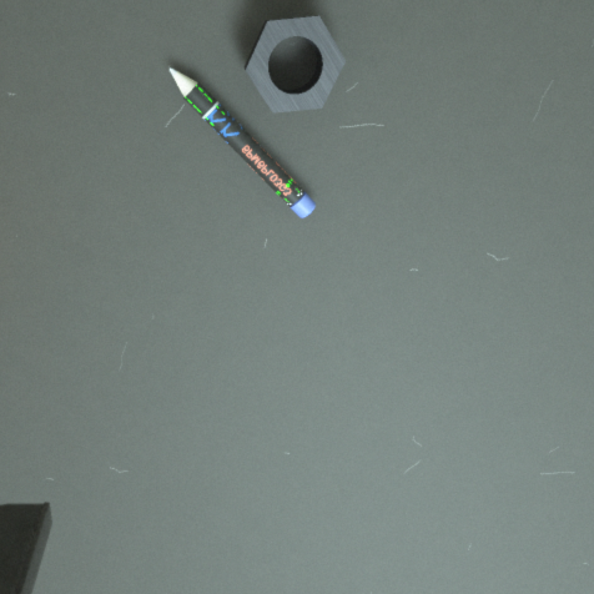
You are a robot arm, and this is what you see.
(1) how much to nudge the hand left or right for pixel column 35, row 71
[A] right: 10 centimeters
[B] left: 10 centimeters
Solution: [B]
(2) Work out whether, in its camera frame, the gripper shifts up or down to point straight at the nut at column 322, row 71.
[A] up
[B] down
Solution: [A]
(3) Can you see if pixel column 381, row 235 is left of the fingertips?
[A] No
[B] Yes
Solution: [A]
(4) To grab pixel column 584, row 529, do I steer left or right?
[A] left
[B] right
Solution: [B]
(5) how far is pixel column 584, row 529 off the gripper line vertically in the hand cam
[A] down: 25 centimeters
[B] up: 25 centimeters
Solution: [A]
